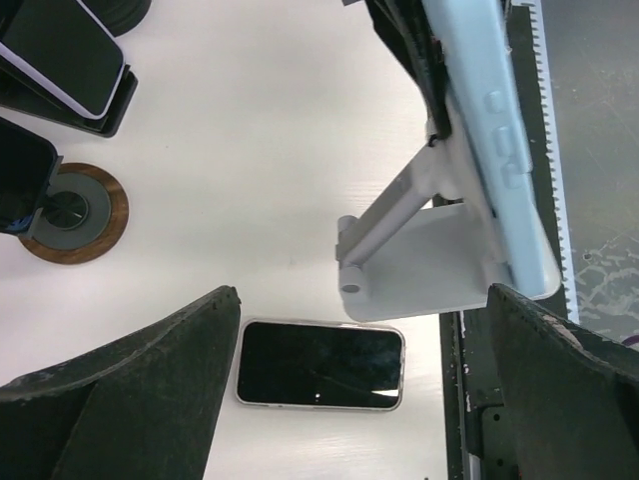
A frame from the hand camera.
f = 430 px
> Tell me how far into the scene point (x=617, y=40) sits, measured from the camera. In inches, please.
19.0
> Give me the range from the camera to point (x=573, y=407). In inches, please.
3.2
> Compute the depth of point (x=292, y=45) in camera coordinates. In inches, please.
18.1
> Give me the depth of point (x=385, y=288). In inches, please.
8.3
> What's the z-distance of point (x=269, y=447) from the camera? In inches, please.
15.1
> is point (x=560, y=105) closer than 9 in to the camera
No
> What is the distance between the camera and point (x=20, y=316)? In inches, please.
15.6
